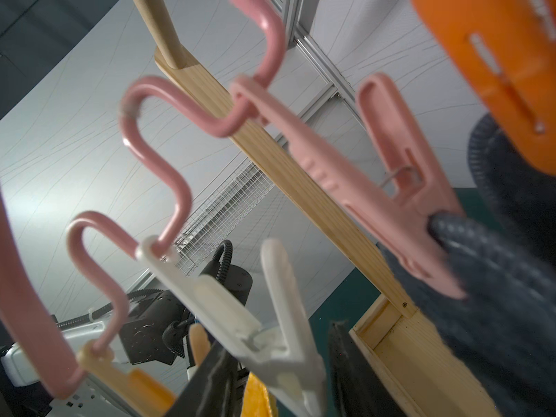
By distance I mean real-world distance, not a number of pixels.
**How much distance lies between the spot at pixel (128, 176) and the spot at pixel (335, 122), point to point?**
61 centimetres

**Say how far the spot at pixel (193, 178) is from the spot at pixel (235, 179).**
12 centimetres

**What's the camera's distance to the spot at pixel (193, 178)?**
67 centimetres

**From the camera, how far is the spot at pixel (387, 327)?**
43 centimetres

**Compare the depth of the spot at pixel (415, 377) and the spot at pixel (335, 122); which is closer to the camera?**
the spot at pixel (415, 377)

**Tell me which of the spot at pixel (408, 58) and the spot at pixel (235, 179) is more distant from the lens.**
the spot at pixel (235, 179)

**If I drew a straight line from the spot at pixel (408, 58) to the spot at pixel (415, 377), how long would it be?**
51 centimetres

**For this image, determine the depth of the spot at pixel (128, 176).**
65 centimetres

